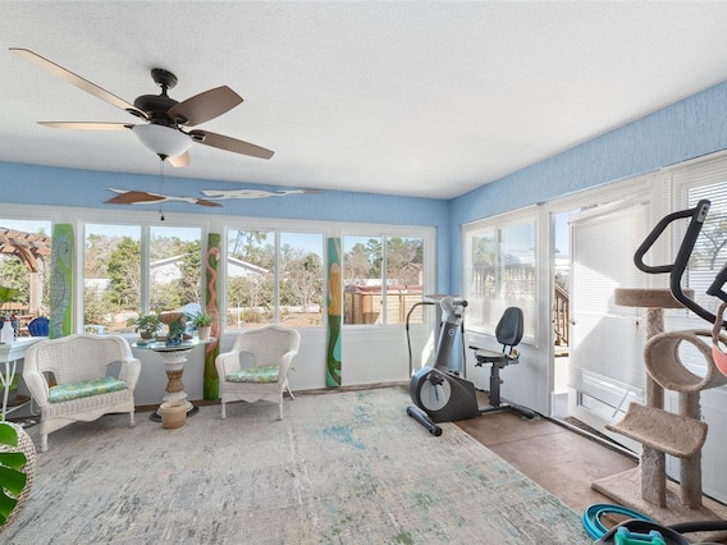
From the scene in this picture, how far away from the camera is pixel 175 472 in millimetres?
2459

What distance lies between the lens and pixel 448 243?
4963 mm

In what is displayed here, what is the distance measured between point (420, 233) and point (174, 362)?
3.34 metres

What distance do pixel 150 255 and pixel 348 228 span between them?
2.33 meters

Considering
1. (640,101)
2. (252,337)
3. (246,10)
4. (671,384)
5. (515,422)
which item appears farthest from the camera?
(252,337)

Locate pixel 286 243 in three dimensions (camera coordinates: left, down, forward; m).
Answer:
(0.96, -0.36, 4.39)

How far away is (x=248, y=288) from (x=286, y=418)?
166 cm

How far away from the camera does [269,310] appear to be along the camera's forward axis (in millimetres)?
4366

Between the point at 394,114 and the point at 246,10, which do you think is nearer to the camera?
the point at 246,10

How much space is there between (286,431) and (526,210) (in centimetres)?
324

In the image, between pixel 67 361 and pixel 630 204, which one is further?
pixel 67 361

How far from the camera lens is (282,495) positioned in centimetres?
217

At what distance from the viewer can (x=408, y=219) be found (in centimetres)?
479

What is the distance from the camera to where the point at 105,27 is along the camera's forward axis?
164cm

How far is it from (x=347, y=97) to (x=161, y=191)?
2.79 m

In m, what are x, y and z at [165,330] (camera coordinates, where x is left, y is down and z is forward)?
(2.15, 0.64, 3.86)

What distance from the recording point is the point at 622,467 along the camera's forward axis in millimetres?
2435

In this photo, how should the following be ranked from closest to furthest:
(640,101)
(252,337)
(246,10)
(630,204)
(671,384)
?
(246,10) → (671,384) → (640,101) → (630,204) → (252,337)

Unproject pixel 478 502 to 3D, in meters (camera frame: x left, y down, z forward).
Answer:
(-0.70, 1.39, 2.06)

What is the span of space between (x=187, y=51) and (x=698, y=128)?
9.87 ft

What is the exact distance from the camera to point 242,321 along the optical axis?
426 centimetres

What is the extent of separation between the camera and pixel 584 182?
2.87m

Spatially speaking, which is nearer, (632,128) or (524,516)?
(524,516)
